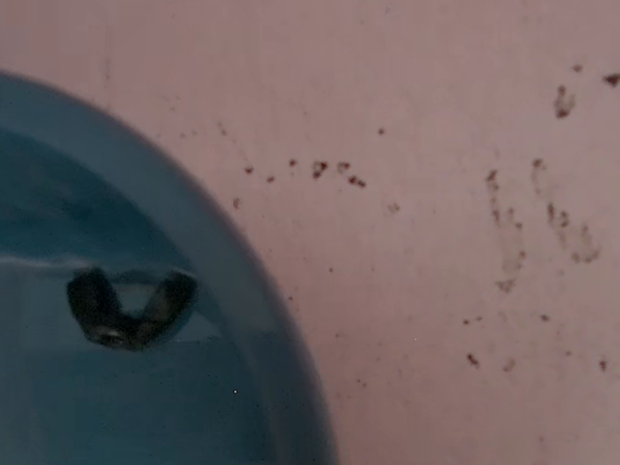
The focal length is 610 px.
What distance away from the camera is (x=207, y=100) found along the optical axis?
0.135m

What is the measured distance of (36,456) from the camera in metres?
0.133

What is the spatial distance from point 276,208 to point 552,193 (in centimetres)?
5.4

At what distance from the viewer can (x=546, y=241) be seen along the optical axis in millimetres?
120

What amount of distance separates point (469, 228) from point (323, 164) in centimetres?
3.2

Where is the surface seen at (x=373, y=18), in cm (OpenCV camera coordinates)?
(1.2, -3.9, 13.0)

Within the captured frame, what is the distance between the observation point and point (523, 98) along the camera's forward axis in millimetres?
123

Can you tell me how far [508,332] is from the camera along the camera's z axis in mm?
119

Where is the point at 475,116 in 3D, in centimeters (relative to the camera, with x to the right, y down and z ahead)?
(3.2, -2.0, 12.4)

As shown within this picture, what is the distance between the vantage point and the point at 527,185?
0.398 feet

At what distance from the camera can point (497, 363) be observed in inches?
4.67

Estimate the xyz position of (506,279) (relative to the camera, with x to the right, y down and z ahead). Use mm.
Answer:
(38, 9, 120)

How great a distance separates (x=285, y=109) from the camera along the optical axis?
13.1cm

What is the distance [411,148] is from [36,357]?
93 millimetres

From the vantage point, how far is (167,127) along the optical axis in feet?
0.445

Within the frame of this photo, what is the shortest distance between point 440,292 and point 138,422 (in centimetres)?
7.0

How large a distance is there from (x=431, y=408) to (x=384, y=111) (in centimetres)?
5.6

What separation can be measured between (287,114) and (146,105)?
0.104 feet
